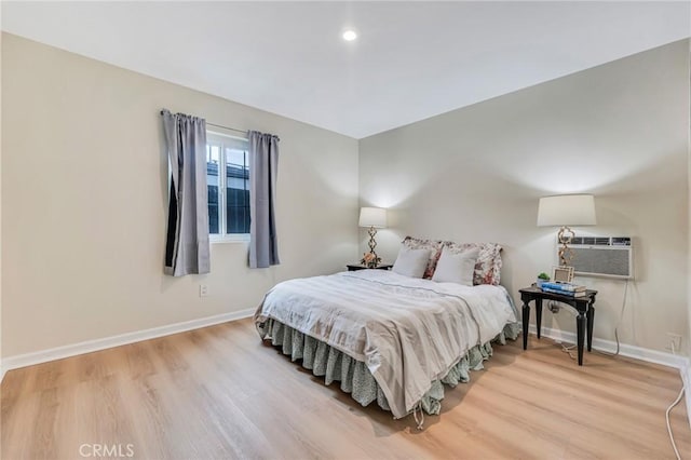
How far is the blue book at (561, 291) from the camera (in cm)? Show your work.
Opposite edges: (543, 291), (585, 291)
Physical size: about 35.6 cm
Size in pixels = 585 - 543 = 42 px
Focal length: about 300 px
Distance = focal length * physical size / size in pixels = 300 * 35.6 / 42 = 254.3 cm
